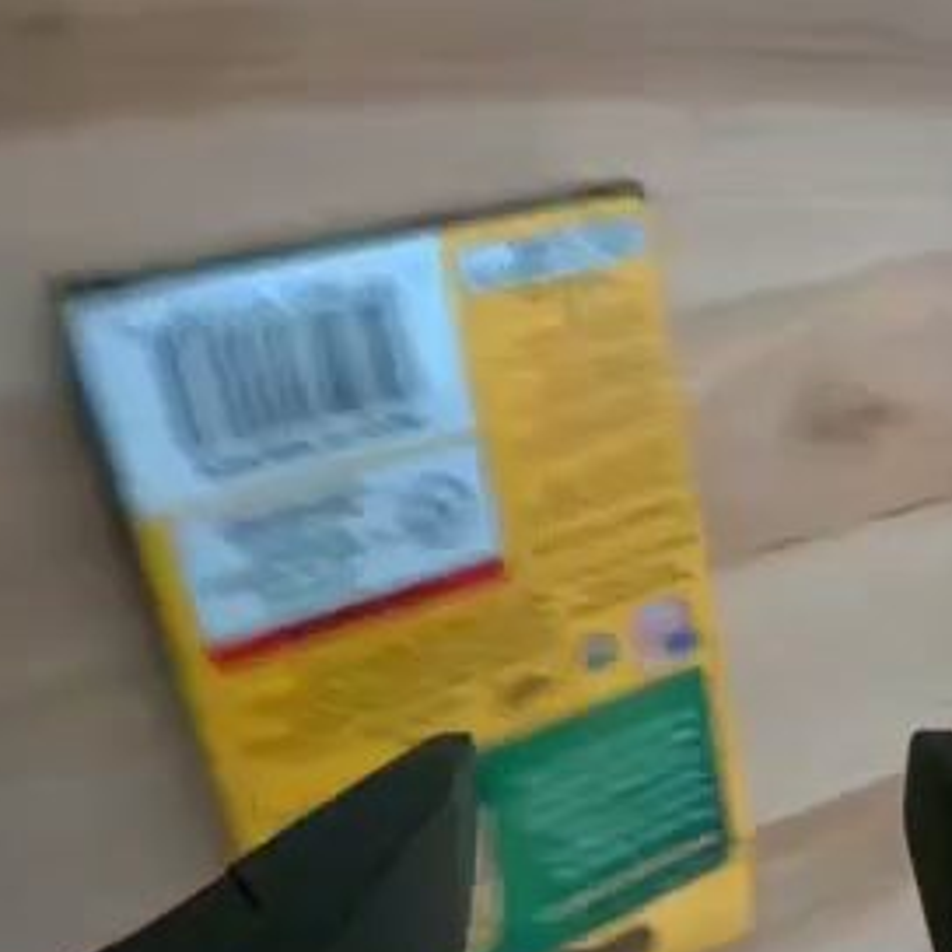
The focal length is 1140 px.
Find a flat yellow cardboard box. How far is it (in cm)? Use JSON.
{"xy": [404, 565], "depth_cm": 14.0}
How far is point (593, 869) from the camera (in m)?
0.162
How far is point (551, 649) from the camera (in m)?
0.152
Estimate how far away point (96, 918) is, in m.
0.143
